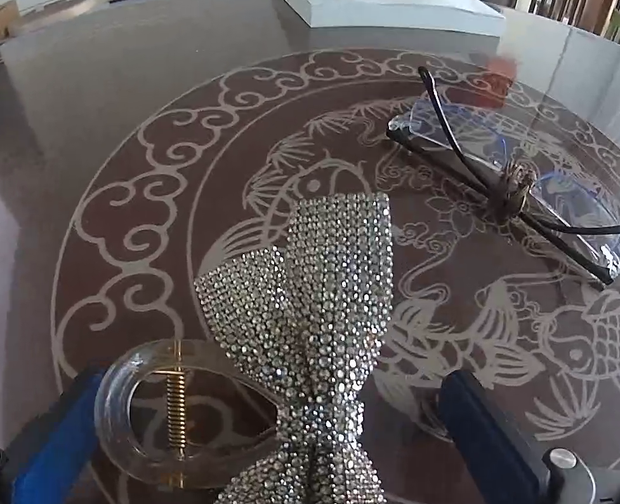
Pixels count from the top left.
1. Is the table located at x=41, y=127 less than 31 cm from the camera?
yep
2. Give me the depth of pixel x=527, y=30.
35.8 cm
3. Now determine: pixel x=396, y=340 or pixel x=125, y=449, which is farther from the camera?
pixel x=396, y=340
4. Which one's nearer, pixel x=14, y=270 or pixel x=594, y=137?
pixel x=14, y=270
